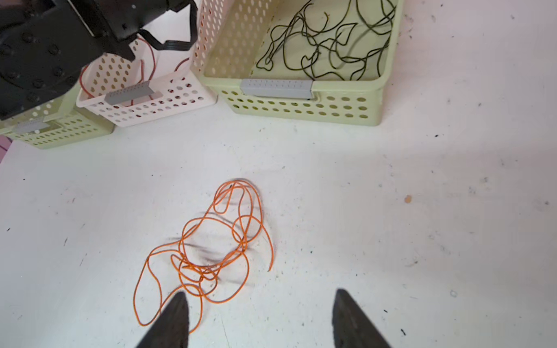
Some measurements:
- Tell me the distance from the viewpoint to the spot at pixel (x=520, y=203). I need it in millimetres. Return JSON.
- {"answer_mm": 247}
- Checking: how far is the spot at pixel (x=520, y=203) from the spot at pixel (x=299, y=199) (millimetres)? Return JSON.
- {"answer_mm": 188}
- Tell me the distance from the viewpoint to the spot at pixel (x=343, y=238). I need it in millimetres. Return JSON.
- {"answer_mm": 280}
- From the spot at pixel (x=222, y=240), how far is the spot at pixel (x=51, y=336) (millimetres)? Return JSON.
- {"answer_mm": 260}
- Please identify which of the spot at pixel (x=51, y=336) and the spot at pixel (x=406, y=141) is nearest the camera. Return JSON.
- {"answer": "spot at pixel (x=406, y=141)"}
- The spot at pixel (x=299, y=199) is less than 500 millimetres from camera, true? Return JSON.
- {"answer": true}
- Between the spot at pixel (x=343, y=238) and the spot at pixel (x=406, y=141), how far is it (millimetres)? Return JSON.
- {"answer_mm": 114}
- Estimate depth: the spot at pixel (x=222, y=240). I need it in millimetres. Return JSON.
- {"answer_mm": 319}
